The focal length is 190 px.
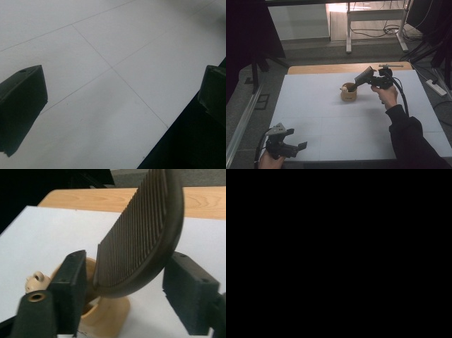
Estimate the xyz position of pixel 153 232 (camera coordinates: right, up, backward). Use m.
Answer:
(0.014, 0.007, -0.064)

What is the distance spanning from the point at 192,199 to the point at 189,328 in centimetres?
30.9

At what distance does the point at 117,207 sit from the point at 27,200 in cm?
95.8

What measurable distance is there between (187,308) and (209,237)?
205mm

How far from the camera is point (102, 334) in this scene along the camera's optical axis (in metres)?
0.194

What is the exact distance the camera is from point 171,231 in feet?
0.229

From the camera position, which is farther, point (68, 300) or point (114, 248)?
point (114, 248)

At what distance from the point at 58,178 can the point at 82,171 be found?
0.216 meters

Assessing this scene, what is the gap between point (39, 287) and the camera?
173 millimetres

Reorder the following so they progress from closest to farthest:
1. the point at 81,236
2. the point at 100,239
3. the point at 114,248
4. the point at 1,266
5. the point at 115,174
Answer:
the point at 114,248 → the point at 100,239 → the point at 81,236 → the point at 1,266 → the point at 115,174

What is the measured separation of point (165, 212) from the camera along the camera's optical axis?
0.237 ft

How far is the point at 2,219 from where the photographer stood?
105.6 cm

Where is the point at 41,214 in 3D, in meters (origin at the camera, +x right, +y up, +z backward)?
(-0.179, 0.097, -0.465)

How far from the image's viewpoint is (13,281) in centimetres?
35.1

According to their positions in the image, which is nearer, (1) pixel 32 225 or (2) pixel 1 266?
(2) pixel 1 266

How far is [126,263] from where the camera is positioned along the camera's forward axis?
81 mm

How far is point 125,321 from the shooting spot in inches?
8.58

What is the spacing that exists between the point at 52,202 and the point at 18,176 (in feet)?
2.437

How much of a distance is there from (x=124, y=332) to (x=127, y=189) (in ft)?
1.058

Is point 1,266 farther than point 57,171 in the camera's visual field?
No

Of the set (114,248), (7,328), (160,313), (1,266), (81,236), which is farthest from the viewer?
(1,266)

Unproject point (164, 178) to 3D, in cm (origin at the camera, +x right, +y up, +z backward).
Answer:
(2.1, 3.1, -7.7)

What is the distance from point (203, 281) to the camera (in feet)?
0.232
